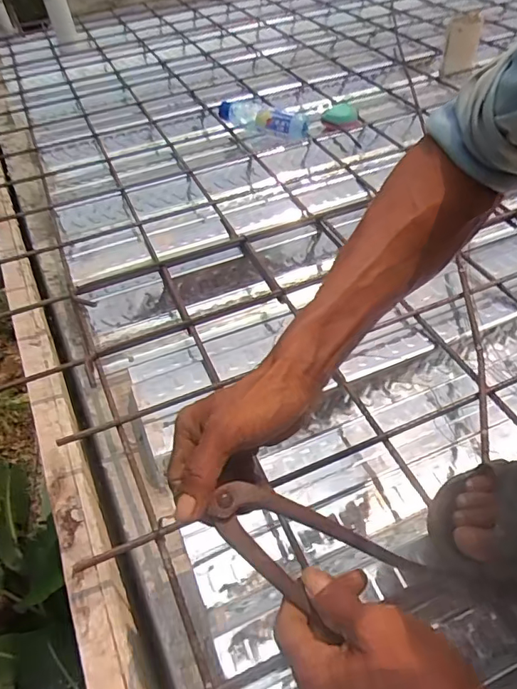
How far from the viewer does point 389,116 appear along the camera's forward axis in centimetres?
122.5

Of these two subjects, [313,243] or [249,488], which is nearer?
[249,488]

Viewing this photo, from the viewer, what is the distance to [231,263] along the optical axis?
2.853ft

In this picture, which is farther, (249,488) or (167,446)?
(167,446)

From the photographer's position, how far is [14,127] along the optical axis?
1.43 m

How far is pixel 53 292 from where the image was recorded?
0.93 meters

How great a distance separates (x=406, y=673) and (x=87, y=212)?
3.329 ft

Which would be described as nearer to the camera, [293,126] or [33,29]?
[293,126]

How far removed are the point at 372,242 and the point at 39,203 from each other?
38.29 inches

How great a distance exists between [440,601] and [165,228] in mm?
850

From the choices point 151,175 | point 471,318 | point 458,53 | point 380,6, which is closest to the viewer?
point 471,318

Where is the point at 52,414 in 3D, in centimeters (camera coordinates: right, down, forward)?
(-29.4, 10.1, 70.4)

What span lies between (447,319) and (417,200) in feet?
1.34

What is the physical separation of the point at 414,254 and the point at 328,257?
580mm

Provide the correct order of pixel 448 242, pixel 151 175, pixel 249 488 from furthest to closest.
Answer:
pixel 151 175
pixel 448 242
pixel 249 488

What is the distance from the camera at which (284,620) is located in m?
0.31

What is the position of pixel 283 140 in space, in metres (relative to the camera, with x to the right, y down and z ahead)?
(0.057, -0.474, 1.150)

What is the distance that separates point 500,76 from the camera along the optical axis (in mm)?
323

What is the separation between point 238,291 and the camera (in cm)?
88.2

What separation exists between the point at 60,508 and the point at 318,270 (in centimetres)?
58.2

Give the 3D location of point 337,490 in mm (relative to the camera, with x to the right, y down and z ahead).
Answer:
(96, 176, 590)

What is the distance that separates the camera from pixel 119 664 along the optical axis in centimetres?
47.8

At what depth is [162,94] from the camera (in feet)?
4.78
